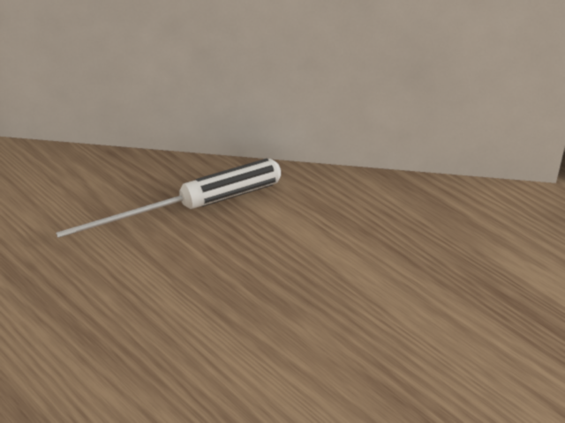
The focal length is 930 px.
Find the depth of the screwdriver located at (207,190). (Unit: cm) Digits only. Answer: 51.4
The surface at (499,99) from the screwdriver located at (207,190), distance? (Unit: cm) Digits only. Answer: 16.8
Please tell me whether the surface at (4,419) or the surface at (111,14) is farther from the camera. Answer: surface at (111,14)
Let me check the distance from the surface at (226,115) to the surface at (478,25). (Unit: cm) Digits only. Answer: 15.2
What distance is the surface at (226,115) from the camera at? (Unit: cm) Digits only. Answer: 54.3
